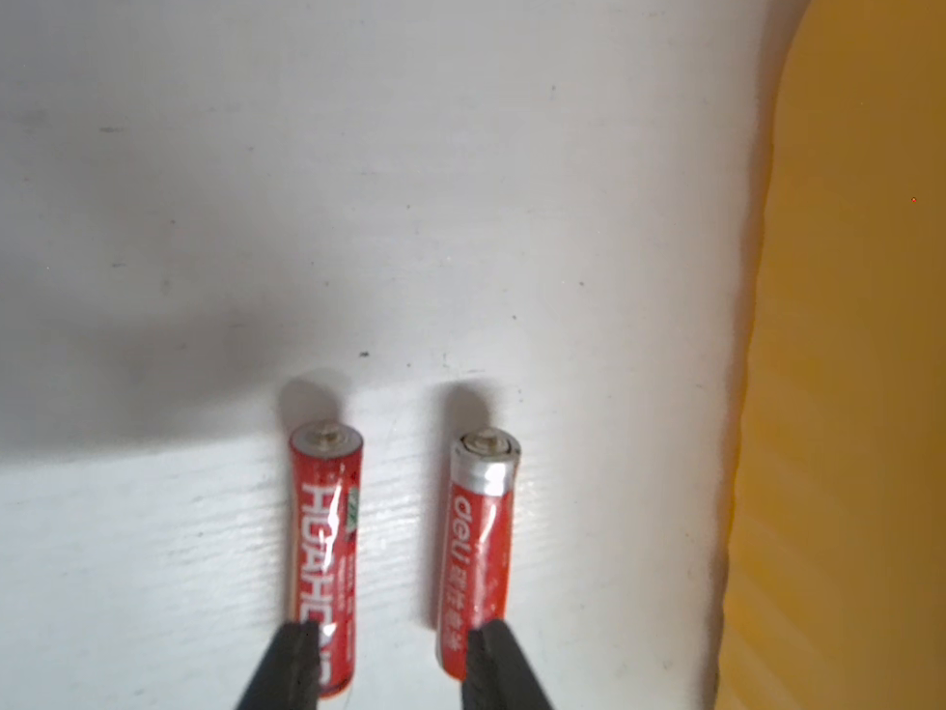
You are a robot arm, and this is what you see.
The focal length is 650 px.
**Question:** What translation, sideways and vertical only, points the jaws at the red battery located at (325,445)? Tell me briefly.
**Answer:** Shift it 13 millimeters left and 13 millimeters up.

**Question:** How far does the TCP still need to travel forward to reach the level of the red battery located at (325,445)? Tell me briefly.
**Answer:** It's 27 millimeters.

